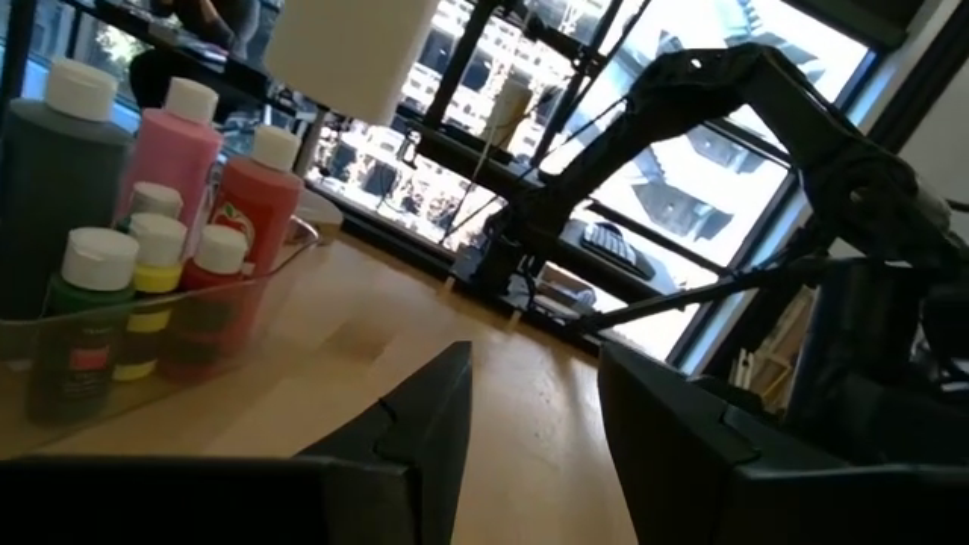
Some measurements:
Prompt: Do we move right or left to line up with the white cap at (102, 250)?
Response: left

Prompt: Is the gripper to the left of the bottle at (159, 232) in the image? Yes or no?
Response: No.

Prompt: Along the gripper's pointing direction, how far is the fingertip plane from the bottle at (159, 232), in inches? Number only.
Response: 6.5

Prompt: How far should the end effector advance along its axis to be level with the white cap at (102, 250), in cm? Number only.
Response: 12.4

